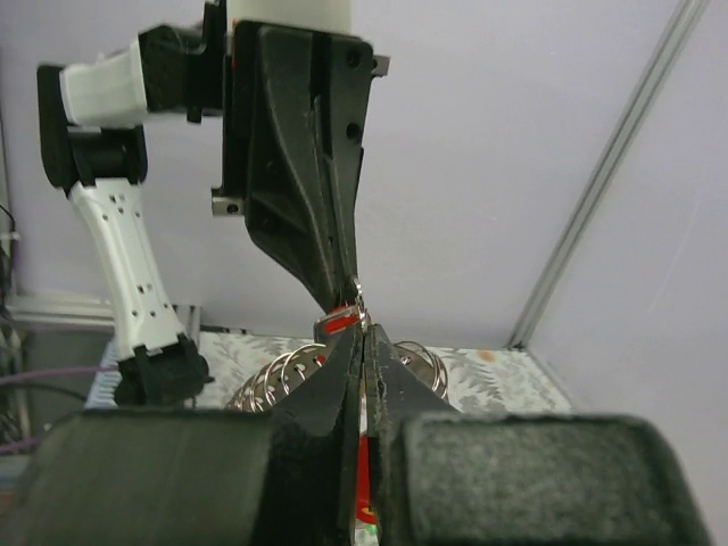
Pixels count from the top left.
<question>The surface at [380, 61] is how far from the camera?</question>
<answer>approx. 8.8 inches</answer>
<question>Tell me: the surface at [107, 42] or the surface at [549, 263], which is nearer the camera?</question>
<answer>the surface at [107, 42]</answer>
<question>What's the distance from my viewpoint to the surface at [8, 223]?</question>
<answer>approx. 26.0 inches</answer>
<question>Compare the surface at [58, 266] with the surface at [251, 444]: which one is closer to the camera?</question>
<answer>the surface at [251, 444]</answer>
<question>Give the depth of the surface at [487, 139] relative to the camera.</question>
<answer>approx. 31.8 inches</answer>
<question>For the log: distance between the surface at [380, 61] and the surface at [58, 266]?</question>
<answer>approx. 28.5 inches</answer>
